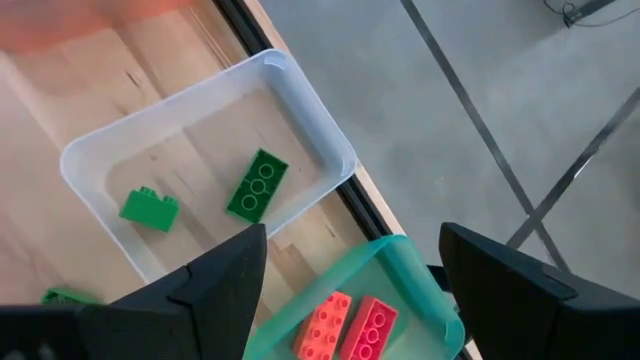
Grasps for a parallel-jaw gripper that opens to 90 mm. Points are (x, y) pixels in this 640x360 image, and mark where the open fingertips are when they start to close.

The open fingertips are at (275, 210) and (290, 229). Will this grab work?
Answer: Yes

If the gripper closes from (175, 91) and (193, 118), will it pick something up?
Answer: Yes

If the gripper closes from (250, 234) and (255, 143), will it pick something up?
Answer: No

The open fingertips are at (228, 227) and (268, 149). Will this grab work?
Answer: Yes

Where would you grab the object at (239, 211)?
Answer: [[222, 224], [280, 154]]

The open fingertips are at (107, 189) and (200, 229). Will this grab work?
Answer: Yes

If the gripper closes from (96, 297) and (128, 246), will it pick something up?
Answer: No

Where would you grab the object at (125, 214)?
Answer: [[105, 188], [200, 234]]

